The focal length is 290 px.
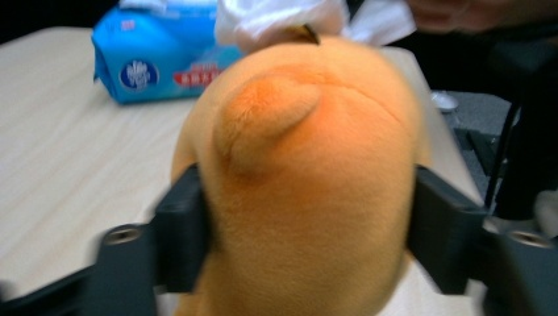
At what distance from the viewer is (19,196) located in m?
0.200

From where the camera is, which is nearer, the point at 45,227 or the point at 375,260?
the point at 375,260

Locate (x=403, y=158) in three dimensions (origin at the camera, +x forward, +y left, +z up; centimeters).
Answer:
(7.6, -3.3, 0.0)

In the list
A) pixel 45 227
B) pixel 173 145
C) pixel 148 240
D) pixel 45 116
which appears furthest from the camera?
pixel 45 116

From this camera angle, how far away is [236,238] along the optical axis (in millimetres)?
74

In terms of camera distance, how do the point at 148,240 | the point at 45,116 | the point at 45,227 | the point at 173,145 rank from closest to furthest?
the point at 148,240
the point at 45,227
the point at 173,145
the point at 45,116

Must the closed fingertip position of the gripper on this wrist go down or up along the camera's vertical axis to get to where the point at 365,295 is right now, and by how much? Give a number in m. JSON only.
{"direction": "down", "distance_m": 0.029}

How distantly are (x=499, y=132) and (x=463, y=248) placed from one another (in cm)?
162.8

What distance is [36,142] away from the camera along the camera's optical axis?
24.6cm

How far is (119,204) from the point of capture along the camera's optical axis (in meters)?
0.194

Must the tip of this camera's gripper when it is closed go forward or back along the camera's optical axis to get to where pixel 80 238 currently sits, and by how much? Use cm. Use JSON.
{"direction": "forward", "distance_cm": 6.0}

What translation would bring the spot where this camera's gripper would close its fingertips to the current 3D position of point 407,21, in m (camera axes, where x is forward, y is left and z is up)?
(0.012, -0.047, 0.068)

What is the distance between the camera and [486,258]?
6.7 centimetres

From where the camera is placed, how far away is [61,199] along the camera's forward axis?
0.648 ft

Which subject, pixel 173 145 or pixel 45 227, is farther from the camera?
pixel 173 145

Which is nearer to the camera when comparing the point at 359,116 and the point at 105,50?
the point at 359,116

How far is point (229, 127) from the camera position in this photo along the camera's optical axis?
0.069 m

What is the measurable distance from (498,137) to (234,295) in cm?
159.5

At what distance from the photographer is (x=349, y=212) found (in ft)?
0.227

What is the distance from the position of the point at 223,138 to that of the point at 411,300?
0.136m

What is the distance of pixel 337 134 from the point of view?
0.068 m

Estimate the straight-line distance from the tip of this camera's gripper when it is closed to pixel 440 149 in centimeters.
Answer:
18.0

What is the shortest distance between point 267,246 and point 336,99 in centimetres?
4.1

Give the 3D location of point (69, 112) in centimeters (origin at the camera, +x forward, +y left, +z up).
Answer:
(28.3, 21.0, 4.6)

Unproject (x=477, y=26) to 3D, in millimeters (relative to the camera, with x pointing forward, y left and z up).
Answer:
(195, -136, 90)

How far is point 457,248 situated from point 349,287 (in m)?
0.028

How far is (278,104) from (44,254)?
0.601 feet
